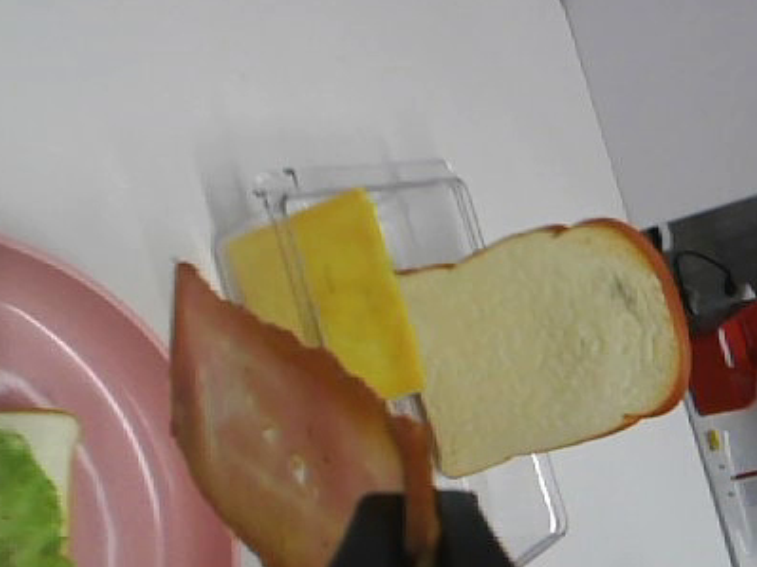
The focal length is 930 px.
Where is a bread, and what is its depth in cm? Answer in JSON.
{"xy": [553, 336], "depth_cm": 42.8}
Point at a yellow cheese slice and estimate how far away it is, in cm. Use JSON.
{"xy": [363, 325], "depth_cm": 35.2}
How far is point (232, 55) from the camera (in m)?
0.437
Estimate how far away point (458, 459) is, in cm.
45.7
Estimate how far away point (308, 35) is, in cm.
48.3
